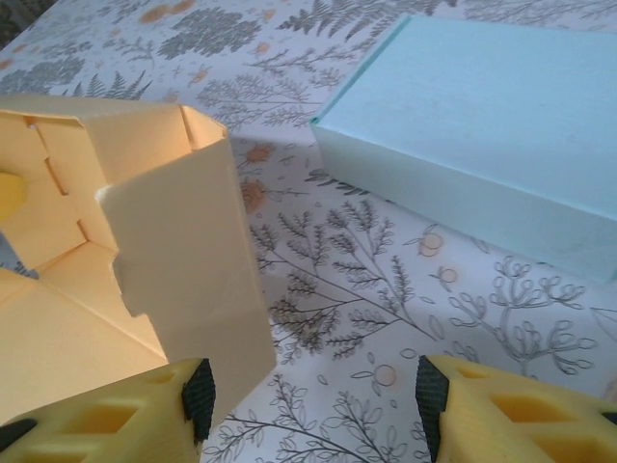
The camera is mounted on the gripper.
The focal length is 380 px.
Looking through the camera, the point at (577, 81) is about 16.2 cm away.
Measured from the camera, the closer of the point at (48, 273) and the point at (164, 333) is the point at (164, 333).
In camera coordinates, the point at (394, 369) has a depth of 16.2 cm.
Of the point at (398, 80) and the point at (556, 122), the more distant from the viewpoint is the point at (398, 80).
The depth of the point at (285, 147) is 25.8 cm.
